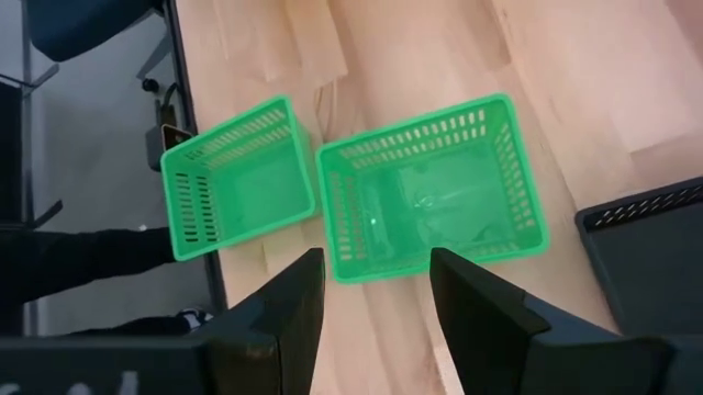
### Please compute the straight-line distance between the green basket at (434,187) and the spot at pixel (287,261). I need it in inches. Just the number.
6

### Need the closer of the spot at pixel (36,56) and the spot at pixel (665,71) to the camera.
spot at pixel (665,71)

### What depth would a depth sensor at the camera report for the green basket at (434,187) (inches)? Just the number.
12

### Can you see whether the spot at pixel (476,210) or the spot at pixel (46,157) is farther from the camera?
spot at pixel (46,157)

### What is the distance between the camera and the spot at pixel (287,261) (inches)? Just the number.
14

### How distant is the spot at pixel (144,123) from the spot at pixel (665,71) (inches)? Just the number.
71

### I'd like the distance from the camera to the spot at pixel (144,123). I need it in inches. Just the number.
64

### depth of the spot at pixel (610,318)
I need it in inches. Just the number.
10

